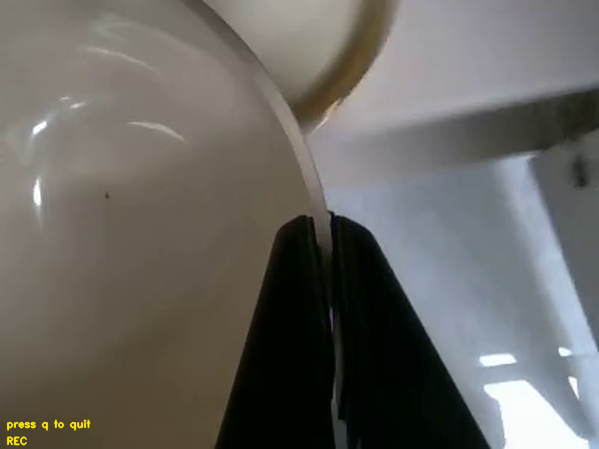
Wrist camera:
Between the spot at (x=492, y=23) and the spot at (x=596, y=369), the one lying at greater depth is the spot at (x=596, y=369).
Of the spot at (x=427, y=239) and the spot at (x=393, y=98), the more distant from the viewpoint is the spot at (x=427, y=239).
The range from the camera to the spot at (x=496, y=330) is 62 cm.
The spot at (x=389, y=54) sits 25 cm from the camera.
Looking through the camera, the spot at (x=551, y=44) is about 24 cm away.
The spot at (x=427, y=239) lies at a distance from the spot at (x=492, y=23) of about 41 cm.
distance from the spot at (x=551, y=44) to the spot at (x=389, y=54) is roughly 7 cm
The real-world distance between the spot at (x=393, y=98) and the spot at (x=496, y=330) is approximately 45 cm.
